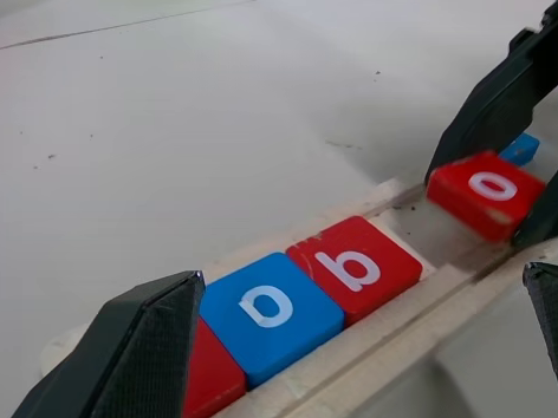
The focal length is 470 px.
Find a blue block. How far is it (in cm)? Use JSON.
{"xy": [268, 313], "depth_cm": 12.2}
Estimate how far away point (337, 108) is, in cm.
22.9
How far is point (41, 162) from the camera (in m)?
0.179
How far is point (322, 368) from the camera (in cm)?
11.8
